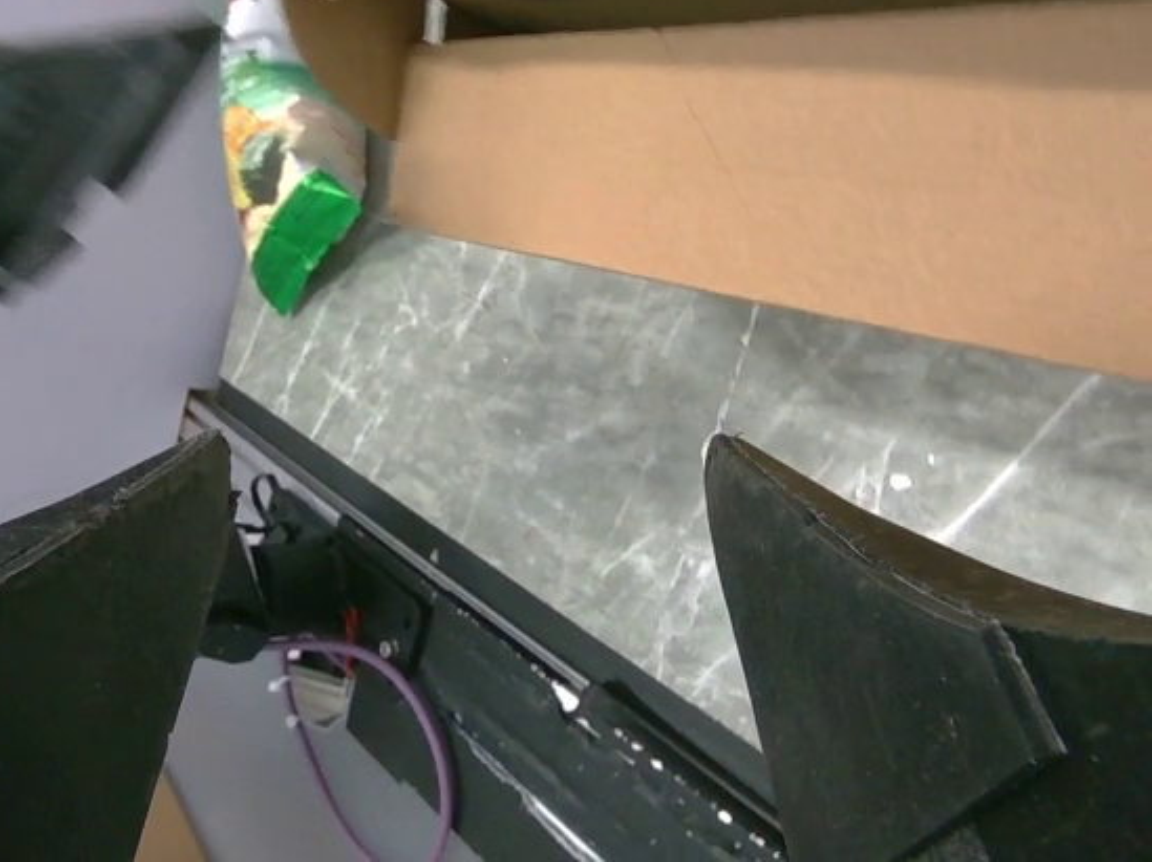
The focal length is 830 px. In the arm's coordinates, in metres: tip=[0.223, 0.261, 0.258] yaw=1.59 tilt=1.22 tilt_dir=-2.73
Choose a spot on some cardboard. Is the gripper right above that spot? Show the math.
Cardboard: pixel (892, 133)
Spot straight below the gripper: (959, 478)
Error right in the image ≈ 0.054 m, after correcting for the viewing angle (in raw pixels, the point is left of the landing spot)
Error up in the image ≈ 0.065 m
Image right, in the arm's axes = (cos(yaw), sin(yaw)) = (cos(1.59), sin(1.59)) = (-0.019, 1.000)
Image up, in the arm's axes = (-sin(yaw), cos(yaw)) = (-1.000, -0.019)
Move = error right × image right + error up × image up = 0.054 × (-0.019, 1.000) + 0.065 × (-1.000, -0.019) = (-0.066, 0.053) m
Goal = tip + move = (0.223, 0.261) + (-0.066, 0.053) = (0.157, 0.314) m
Length of the move = √((-0.066)² + 0.053²) = 0.085 m
Lined up (within 0.02 m)? 0.085 ≥ 0.02, so no
